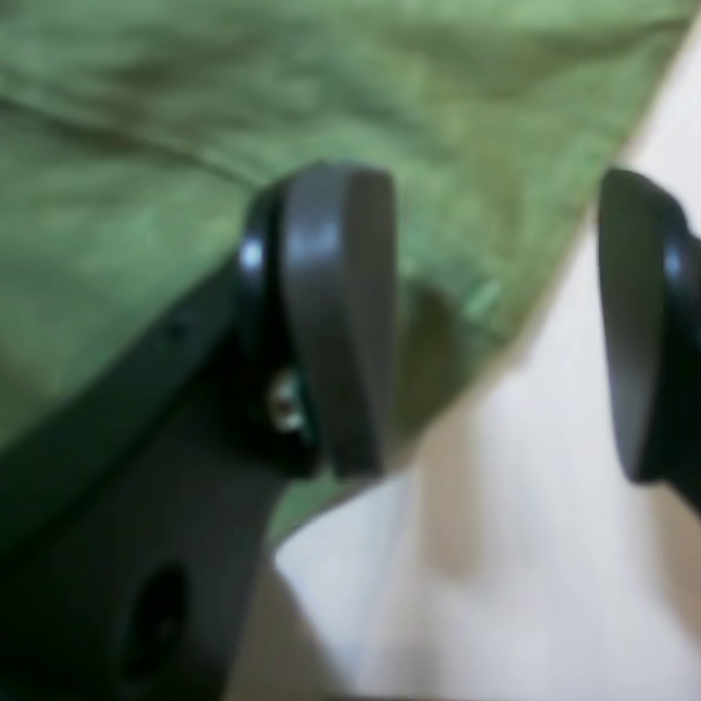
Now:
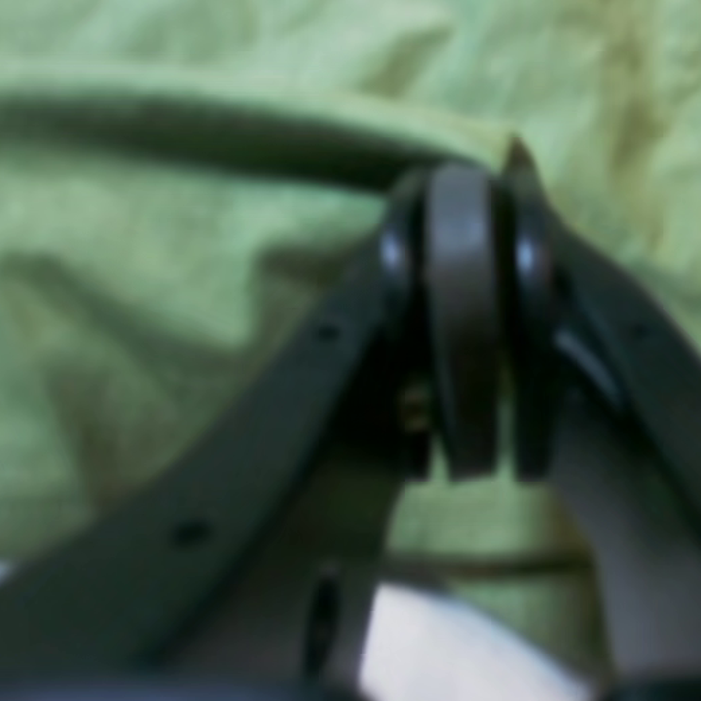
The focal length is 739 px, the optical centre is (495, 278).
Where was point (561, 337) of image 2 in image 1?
on the gripper
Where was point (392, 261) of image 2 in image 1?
on the gripper
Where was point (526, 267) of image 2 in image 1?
on the gripper
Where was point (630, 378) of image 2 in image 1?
on the gripper
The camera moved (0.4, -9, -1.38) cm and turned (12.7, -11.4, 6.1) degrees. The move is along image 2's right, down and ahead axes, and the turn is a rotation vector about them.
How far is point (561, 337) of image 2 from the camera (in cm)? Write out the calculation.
Match in image 1: it moves with the camera, so can't triangulate
Depth ≈ 9.0 cm
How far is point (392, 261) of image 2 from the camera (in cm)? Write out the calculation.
Match in image 1: it moves with the camera, so can't triangulate
Depth ≈ 9.3 cm
